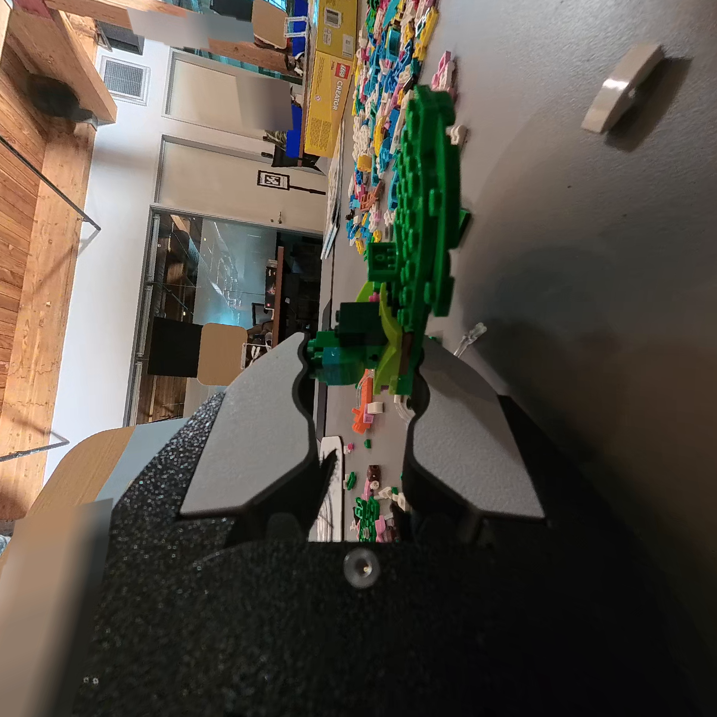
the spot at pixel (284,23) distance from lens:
212 centimetres
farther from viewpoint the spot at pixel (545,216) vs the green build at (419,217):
the spot at pixel (545,216)
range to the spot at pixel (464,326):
14 centimetres
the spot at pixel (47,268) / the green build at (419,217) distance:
472 centimetres
